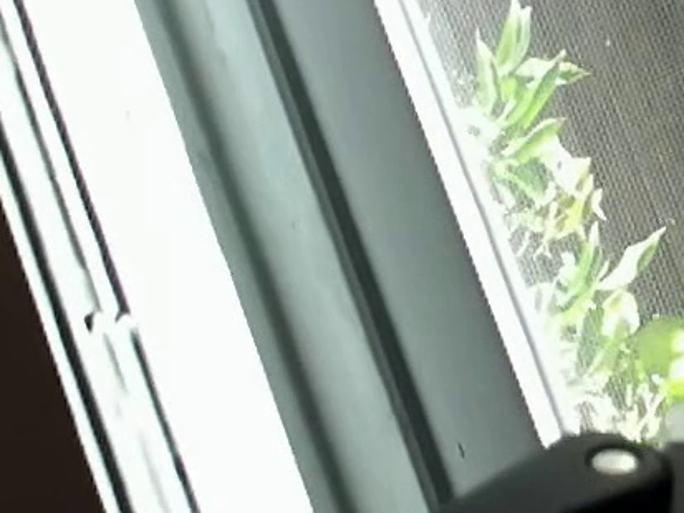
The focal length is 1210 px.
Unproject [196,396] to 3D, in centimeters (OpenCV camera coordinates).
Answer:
(-3.5, 3.5, 31.6)

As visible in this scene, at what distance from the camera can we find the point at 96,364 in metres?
0.313

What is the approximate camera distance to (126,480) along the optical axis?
1.011ft

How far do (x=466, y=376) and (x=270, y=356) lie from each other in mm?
52

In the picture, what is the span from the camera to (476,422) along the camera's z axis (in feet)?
1.019

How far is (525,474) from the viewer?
0.385ft

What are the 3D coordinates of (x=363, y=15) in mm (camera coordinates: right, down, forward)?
(6, -64, 325)

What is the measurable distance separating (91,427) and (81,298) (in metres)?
0.032

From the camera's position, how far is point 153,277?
0.320 meters

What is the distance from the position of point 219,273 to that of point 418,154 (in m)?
0.060

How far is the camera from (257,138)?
33.7 cm

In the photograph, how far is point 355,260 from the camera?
326 millimetres

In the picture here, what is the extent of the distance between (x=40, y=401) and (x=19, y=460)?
16 mm

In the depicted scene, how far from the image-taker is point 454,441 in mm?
313

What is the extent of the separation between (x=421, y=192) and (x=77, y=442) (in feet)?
0.337

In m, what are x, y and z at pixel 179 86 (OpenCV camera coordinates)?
(-0.042, -0.046, 0.339)

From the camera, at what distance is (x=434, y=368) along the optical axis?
31.6 centimetres
